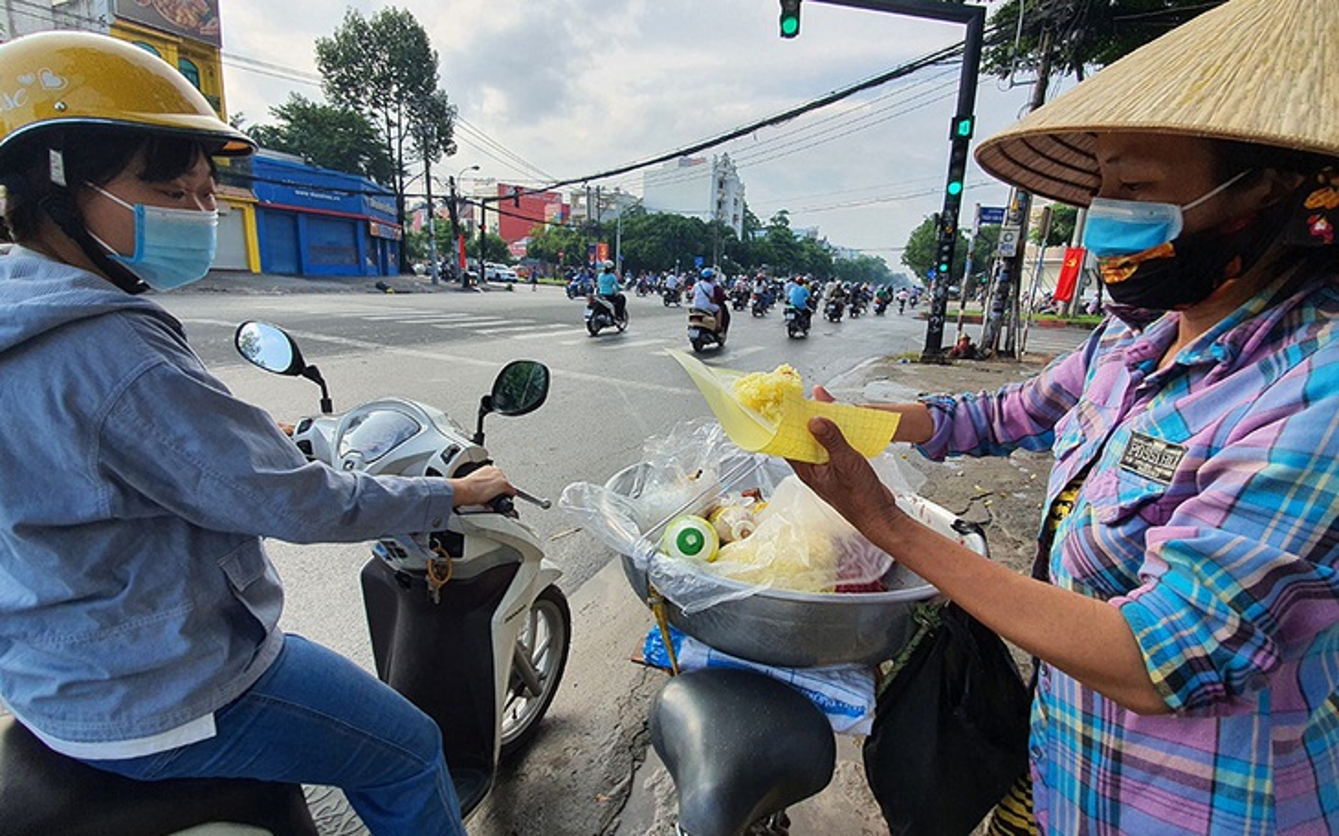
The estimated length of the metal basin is 40.3 centimeters.
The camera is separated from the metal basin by 86.8 centimeters.
